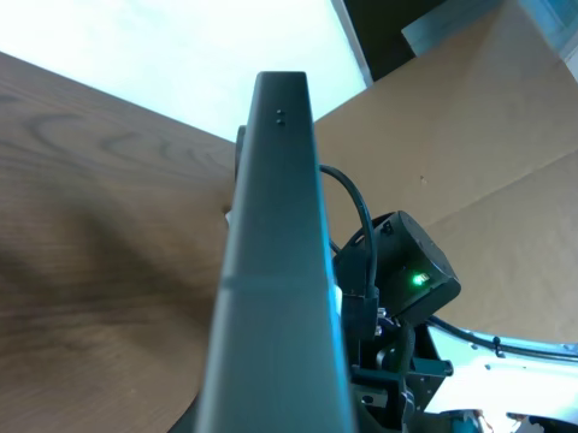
Q: Determine the distance from the spot at (391, 182) to the spot at (522, 349). I need it in mm. Reply in plain English.
A: From the spot at (391, 182) to the spot at (522, 349) it is 750mm.
Q: Looking at this photo, what's the depth of the spot at (391, 182)? I need it in mm. Reply in plain English.
A: The depth of the spot at (391, 182) is 1043mm.
Q: Camera-to-spot at (349, 35) range? I need it in mm. Reply in plain English.
A: The distance between the lens and the spot at (349, 35) is 808mm.
